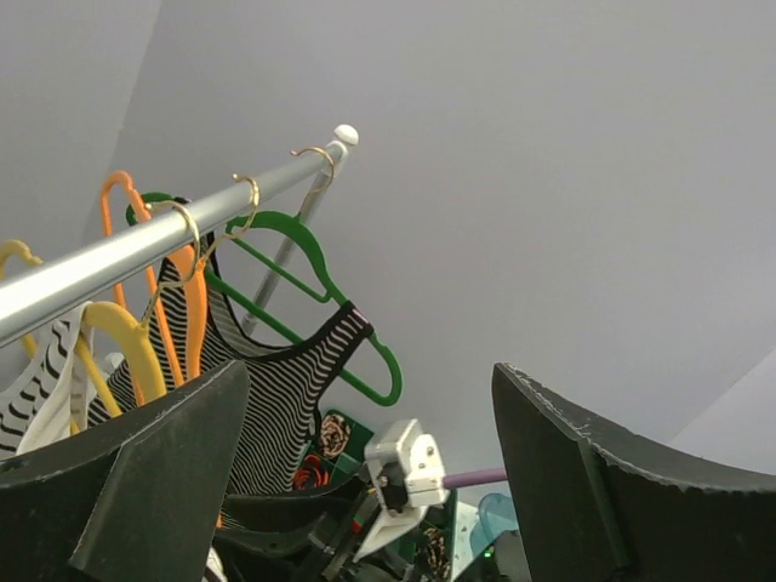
Measured against the claw, the gold hook located at 189,218 lies left.
Moving straight along its axis, the tool tip reaches the level of the gold hook located at 189,218 after 11.7 centimeters.
